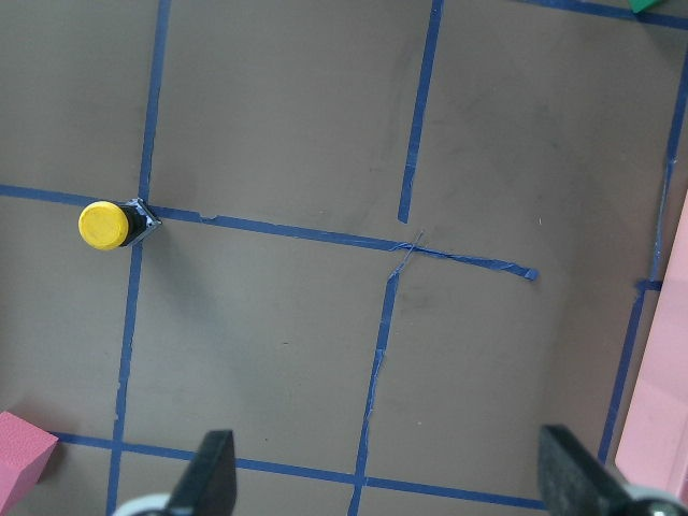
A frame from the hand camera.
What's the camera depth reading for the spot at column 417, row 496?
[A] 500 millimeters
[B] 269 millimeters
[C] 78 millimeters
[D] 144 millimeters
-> A
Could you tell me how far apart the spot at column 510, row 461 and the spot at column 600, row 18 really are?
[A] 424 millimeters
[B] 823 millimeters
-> A
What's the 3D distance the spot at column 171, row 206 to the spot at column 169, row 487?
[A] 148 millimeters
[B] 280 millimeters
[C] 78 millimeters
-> B
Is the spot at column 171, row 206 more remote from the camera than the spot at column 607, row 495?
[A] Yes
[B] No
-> A
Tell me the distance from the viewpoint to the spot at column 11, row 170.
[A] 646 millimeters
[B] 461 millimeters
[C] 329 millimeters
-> B
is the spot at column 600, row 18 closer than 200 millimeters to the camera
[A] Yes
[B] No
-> B
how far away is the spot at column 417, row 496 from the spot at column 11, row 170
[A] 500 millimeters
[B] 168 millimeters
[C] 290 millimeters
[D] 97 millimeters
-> A
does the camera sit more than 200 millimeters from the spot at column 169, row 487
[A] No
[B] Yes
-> B
